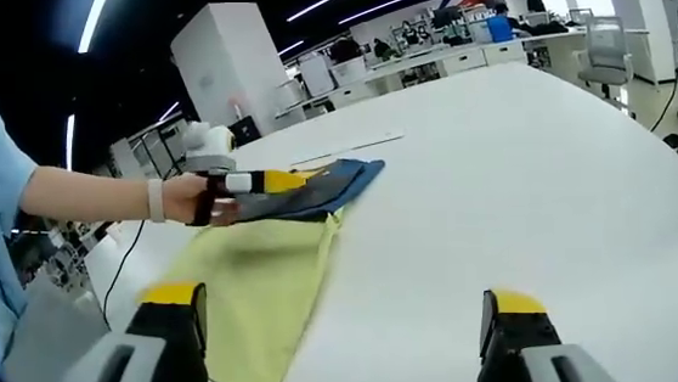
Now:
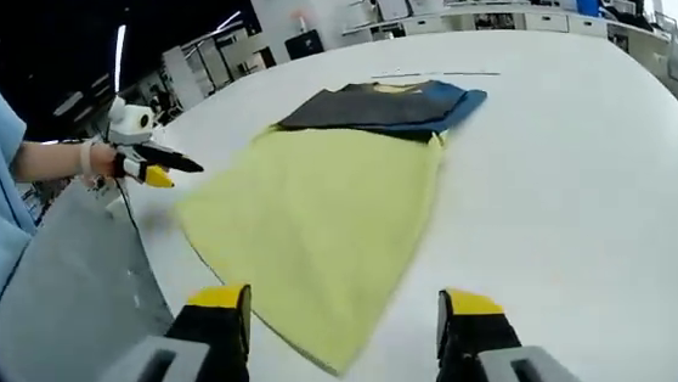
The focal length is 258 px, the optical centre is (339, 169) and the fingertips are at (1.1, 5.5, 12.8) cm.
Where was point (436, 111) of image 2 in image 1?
[336, 190]
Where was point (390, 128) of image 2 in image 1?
[298, 214]
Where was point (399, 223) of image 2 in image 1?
[300, 293]
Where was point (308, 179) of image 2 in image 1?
[235, 267]
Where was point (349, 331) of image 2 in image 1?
[267, 377]
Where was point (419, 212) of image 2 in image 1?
[316, 282]
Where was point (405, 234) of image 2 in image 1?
[304, 302]
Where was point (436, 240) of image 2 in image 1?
[331, 302]
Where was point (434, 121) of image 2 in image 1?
[332, 200]
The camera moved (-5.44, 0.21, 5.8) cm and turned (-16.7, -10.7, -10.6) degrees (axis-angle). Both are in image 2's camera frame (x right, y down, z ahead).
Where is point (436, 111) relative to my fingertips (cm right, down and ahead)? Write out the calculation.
Match in image 1: (336, 190)
Lens distortion: too large to triangulate
Depth by eye ≈ 31.0 cm
Right of the camera ≈ 12.5 cm
Down from the camera ≈ -7.5 cm
From the fingertips = (right, down, depth) - fingertips = (12.5, -7.5, 31.0) - (1.1, 5.5, 12.8) = (11.4, -13.0, 18.2) cm
Between the fingers? no
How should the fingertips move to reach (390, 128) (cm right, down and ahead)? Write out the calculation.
Match in image 1: (298, 214)
Lens distortion: small
Without the rotation = (298, 214) rotated by (16.7, 10.7, 10.6) degrees = (346, 135)
Disparity in x = 346 - 390 = -44 px
Pixels from centre = 346 - 339 = 7 px
Depth = (focal length · move right - pixels from centre · move ahead) / disparity = (258 · (-5.44) - 7 · 5.8) / (-44) = (-1403.52 - 40.6) / (-44) = -1444.12 / (-44) = 32.8 cm
Right of the camera ≈ 6.6 cm
Down from the camera ≈ -5.3 cm
From the fingertips = (right, down, depth) - fingertips = (6.6, -5.3, 32.8) - (1.1, 5.5, 12.8) = (5.5, -10.8, 20.0) cm
Between the fingers? no
